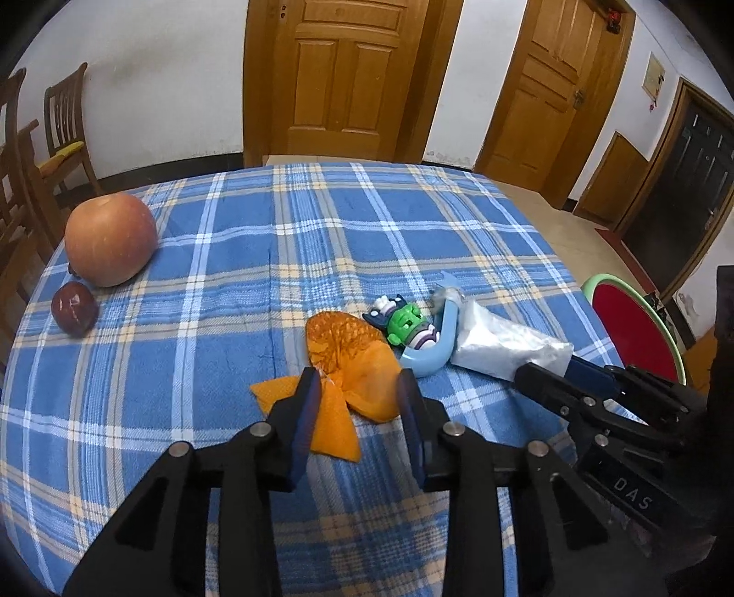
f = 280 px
Compute the norm of the vector from pixel (x=563, y=216) to pixel (x=519, y=127).
[A] 21.6 inches
[B] 44.1 inches
[C] 30.9 inches
[D] 15.2 inches
=> [C] 30.9 inches
quick q: pixel (x=431, y=267) farther from cam than pixel (x=248, y=443)?
[A] No
[B] Yes
=> [B] Yes
What distance is pixel (x=340, y=378) from the camera at?
[A] 2.9 inches
[B] 4.8 inches
=> [B] 4.8 inches
